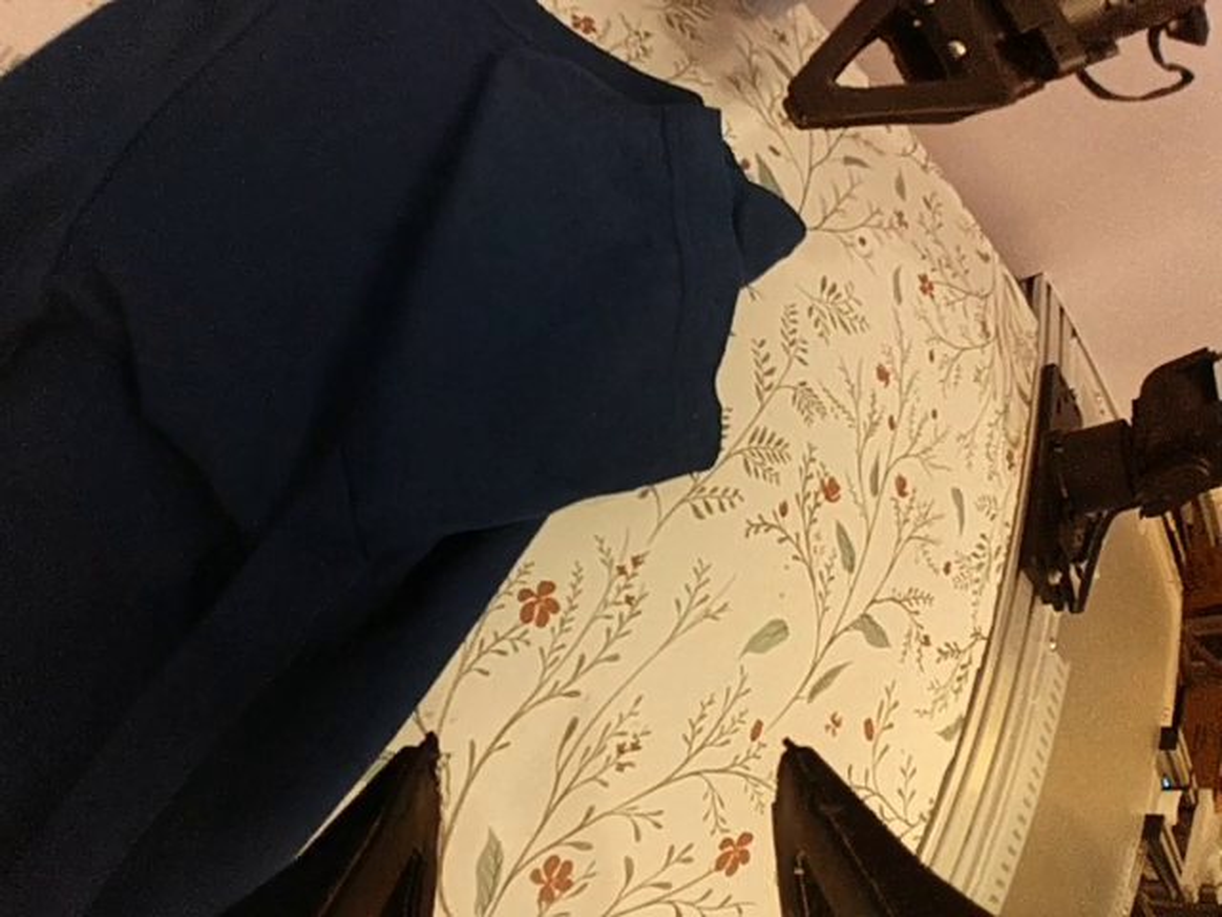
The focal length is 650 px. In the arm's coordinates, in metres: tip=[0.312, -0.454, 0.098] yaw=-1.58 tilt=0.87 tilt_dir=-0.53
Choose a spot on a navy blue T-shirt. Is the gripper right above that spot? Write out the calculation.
Navy blue T-shirt: pixel (371, 277)
Spot straight below the gripper: (442, 712)
Offset right in the image ≈ -0.033 m
Offset up in the image ≈ 0.121 m
Image right, in the arm's axes = (cos(yaw), sin(yaw)) = (cos(-1.58), sin(-1.58)) = (-0.009, -1.000)
Image up, in the arm's axes = (-sin(yaw), cos(yaw)) = (1.000, -0.009)
Move = offset right * image right + offset up * image up = -0.033 * (-0.009, -1.000) + 0.121 * (1.000, -0.009) = (0.121, 0.032) m
Goal = tip + move = (0.312, -0.454) + (0.121, 0.032) = (0.433, -0.422) m
Length of the move = sqrt(0.121^2 + 0.032^2) = 0.125 m
Lined up (within 0.02 m)? 0.125 >= 0.02, so no
